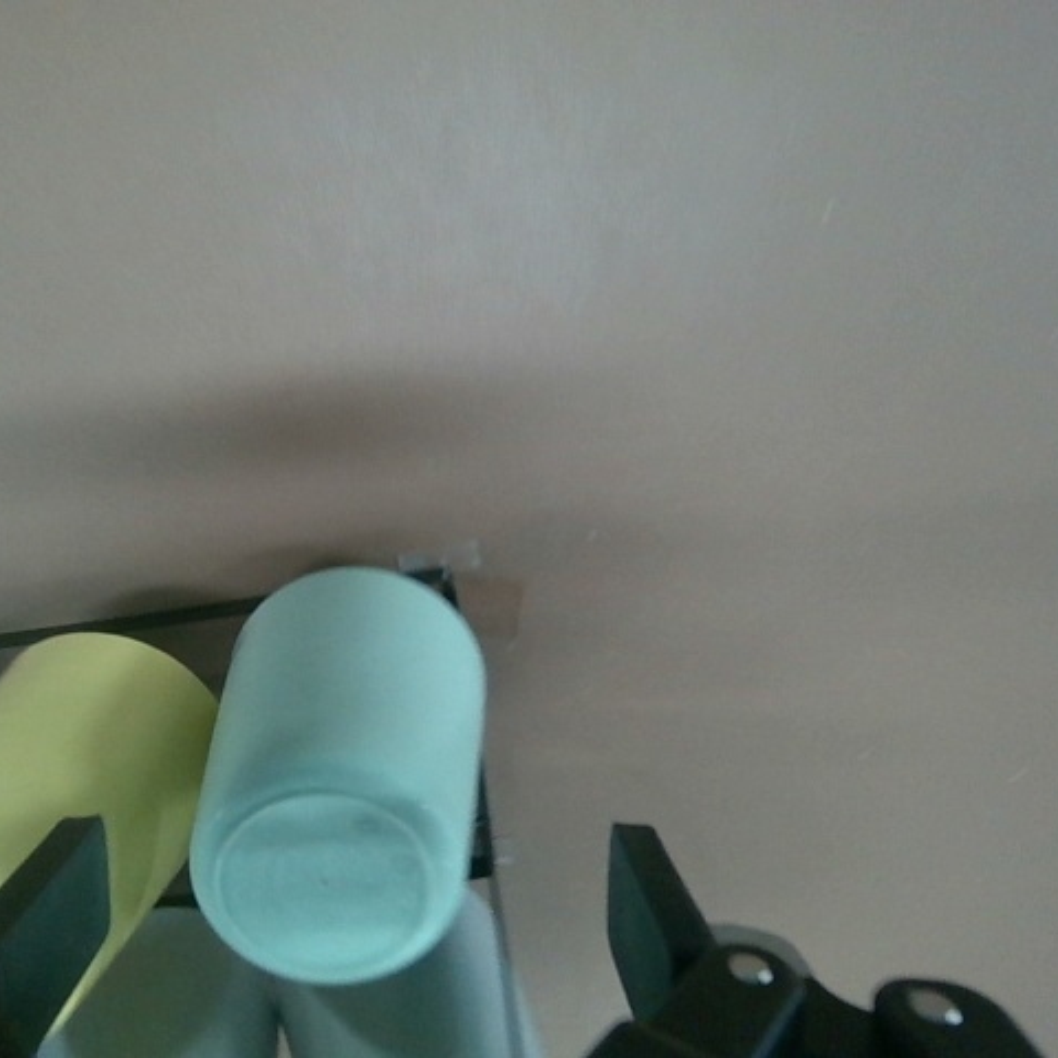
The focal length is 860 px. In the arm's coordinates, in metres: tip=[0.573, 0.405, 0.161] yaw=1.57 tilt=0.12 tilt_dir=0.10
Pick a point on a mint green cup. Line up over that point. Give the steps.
Mint green cup: at (340, 774)
Spot straight below the gripper: (367, 827)
Offset right in the image ≈ -0.005 m
Offset up in the image ≈ 0.010 m
Image right, in the arm's axes = (cos(yaw), sin(yaw)) = (cos(1.57), sin(1.57)) = (0.001, 1.000)
Image up, in the arm's axes = (-sin(yaw), cos(yaw)) = (-1.000, 0.001)
Move = offset right × image right + offset up × image up = -0.005 × (0.001, 1.000) + 0.010 × (-1.000, 0.001) = (-0.010, -0.005) m
Target = tip + move = (0.573, 0.405) + (-0.010, -0.005) = (0.563, 0.400) m
Length of the move = √((-0.010)² + (-0.005)²) = 0.011 m
Lined up already (within 0.02 m)? 0.011 < 0.02, so yes
